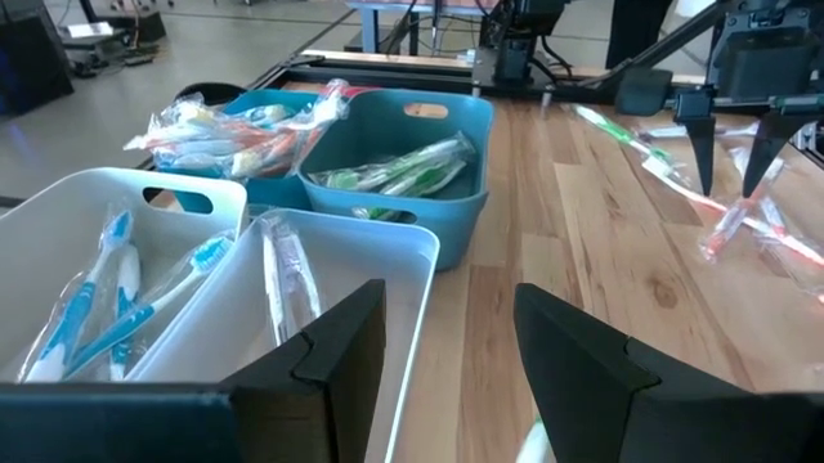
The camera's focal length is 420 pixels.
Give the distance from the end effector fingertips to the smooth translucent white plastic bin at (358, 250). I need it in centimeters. About 19.4 centimeters
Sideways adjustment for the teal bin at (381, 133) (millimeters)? Left 48 millimeters
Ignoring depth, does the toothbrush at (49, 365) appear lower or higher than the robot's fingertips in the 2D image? Lower
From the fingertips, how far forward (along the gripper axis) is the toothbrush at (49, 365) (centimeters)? About 8.3 centimeters
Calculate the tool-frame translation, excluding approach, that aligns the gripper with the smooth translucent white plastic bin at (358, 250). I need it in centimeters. Left 5.1 centimeters / down 5.6 centimeters
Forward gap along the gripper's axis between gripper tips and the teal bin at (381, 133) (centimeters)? About 37.2 centimeters
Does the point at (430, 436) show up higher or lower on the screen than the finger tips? Lower
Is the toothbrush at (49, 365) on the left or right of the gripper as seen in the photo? Left
